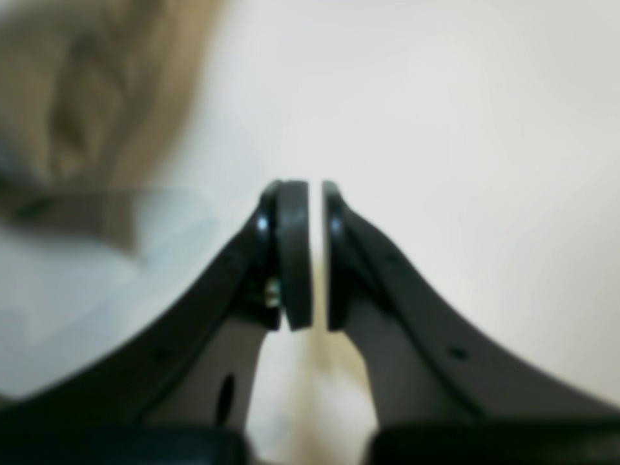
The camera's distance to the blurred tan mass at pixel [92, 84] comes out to 0.12 metres.
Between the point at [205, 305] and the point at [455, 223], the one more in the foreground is the point at [205, 305].
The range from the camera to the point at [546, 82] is 0.15 metres.
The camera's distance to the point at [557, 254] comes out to 0.17 metres.
